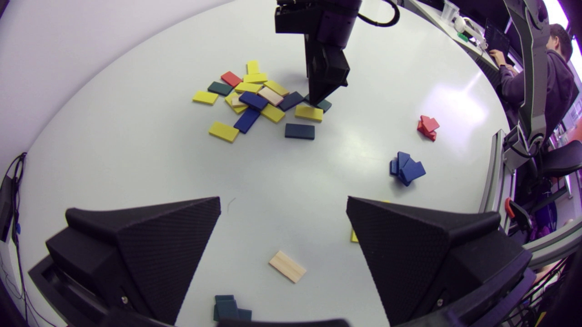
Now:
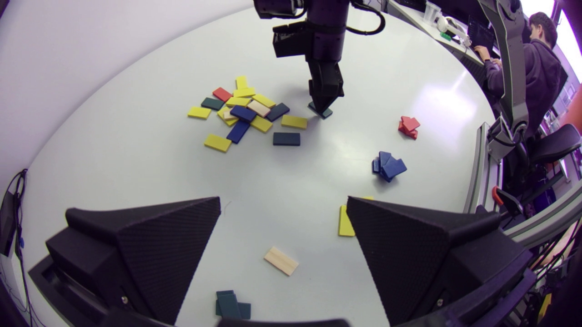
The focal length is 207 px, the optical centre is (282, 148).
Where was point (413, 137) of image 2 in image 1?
[432, 139]
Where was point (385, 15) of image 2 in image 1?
[401, 9]
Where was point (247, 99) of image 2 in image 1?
[258, 85]
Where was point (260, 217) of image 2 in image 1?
[267, 217]
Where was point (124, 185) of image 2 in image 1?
[121, 173]
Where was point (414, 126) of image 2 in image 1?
[433, 127]
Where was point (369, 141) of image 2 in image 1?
[387, 139]
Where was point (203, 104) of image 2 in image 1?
[209, 89]
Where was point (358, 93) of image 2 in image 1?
[373, 88]
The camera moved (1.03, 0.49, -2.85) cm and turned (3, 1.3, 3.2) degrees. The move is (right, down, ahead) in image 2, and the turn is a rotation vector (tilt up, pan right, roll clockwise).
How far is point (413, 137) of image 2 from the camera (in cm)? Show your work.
Match in image 1: (432, 139)
Lens distortion: too large to triangulate
Depth by eye ≈ 33.5 cm
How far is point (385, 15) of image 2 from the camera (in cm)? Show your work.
Match in image 1: (401, 9)
Lens distortion: too large to triangulate
Depth by eye ≈ 73.0 cm
